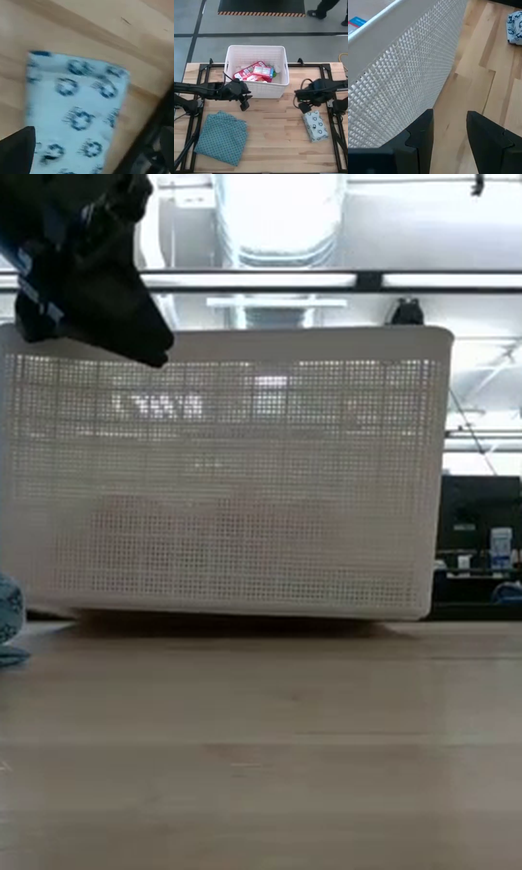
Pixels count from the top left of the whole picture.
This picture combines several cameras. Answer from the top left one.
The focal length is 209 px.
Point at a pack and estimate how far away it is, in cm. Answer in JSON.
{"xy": [72, 128], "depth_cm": 23.6}
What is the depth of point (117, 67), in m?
0.24
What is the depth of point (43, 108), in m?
0.22
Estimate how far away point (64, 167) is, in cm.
25.5
